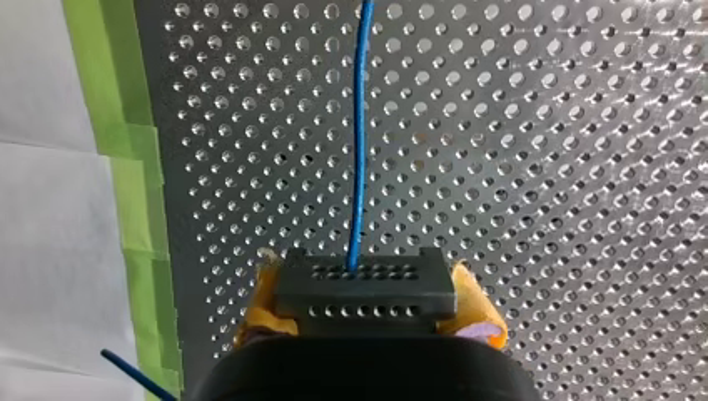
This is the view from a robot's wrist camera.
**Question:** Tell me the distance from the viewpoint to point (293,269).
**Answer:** About 13.6 cm

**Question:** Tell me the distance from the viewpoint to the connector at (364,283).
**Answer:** About 12.8 cm

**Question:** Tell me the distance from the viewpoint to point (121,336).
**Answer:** About 46.5 cm

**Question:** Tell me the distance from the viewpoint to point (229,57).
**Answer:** About 34.4 cm

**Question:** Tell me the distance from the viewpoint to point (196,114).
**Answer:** About 36.2 cm

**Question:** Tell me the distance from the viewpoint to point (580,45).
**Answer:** About 31.1 cm

